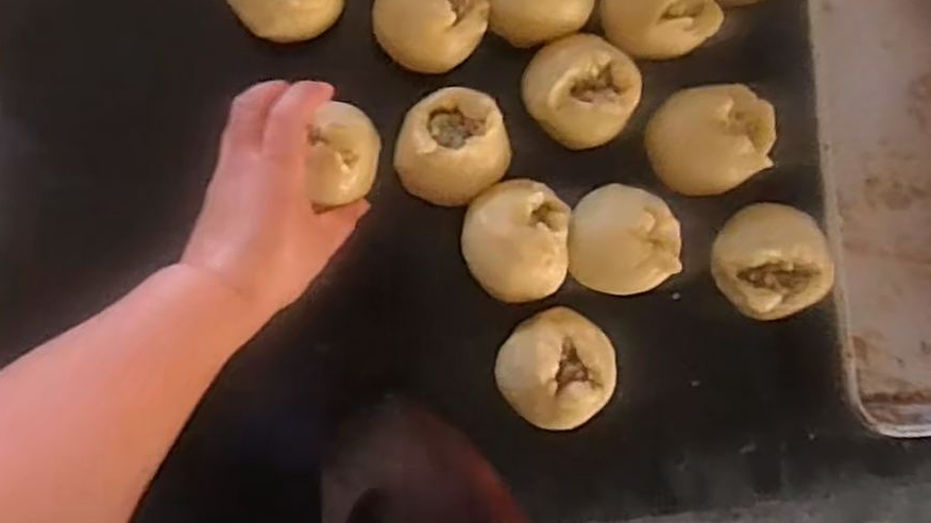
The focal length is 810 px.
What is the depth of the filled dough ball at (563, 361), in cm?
53.7
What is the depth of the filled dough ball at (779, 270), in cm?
55.1
